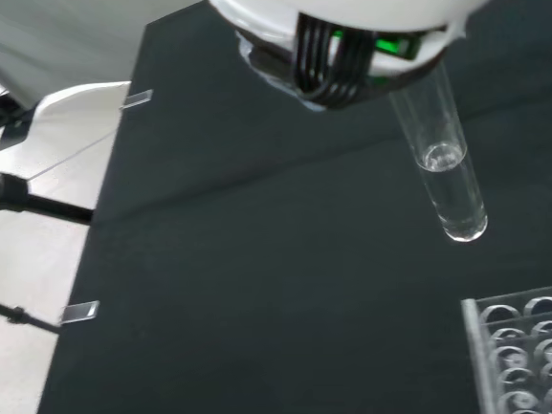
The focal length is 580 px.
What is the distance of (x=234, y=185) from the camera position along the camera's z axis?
0.581 m

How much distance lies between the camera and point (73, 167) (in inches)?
77.43

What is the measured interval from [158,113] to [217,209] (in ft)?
0.636

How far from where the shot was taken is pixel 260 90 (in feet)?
2.105

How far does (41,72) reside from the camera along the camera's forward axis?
203.0cm

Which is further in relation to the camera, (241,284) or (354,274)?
(241,284)

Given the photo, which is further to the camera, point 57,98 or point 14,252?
point 57,98

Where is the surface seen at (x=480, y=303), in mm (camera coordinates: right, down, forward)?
(117, 55, 334)

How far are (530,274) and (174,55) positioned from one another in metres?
0.524

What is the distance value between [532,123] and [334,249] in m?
0.188

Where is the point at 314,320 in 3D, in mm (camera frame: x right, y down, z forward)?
(30, 90, 461)

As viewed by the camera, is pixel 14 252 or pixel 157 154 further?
pixel 14 252

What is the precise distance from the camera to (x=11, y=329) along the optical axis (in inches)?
65.84

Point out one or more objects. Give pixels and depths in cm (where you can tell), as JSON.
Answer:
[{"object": "rack", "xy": [533, 364], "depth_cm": 36.1}, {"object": "clear glass test tube", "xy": [442, 162]}]

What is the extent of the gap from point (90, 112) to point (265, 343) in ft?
5.938

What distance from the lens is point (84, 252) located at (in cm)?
62.7

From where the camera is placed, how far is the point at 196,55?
73.3 centimetres

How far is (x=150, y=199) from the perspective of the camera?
626mm
